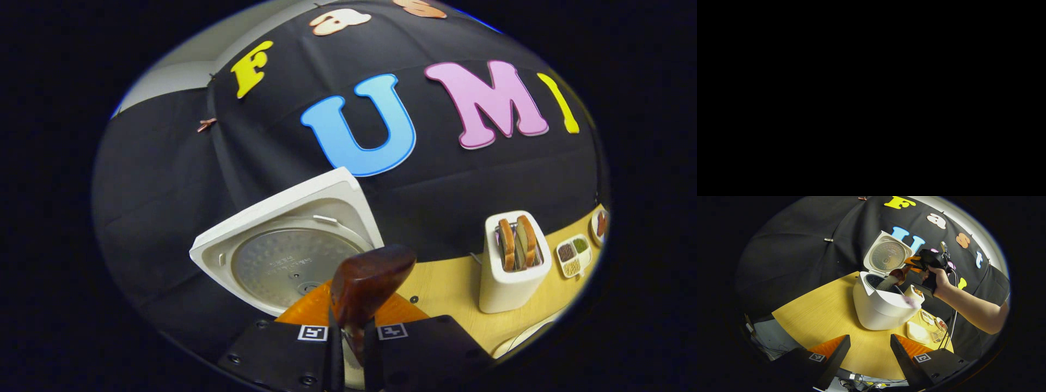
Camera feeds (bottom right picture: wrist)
Out of the small plate at pixel x=940, y=322 and the white rice cooker at pixel x=883, y=307, closest to the camera is the white rice cooker.
Between the spot at pixel x=901, y=347 and the spot at pixel x=925, y=323, the object deeper in the scene is the spot at pixel x=925, y=323.
The picture puts the spot at pixel x=816, y=347 at a depth of 8.7 centimeters.
